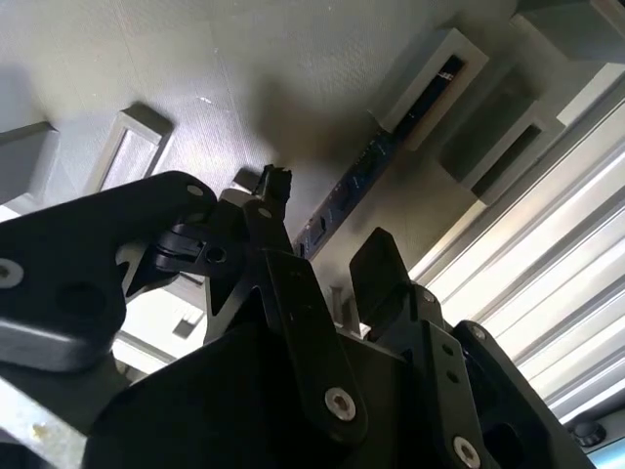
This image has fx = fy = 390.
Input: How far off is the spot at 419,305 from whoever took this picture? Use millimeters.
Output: 112 millimeters
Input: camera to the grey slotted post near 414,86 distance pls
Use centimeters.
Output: 12.4 centimeters
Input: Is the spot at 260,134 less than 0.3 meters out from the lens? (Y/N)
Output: Y
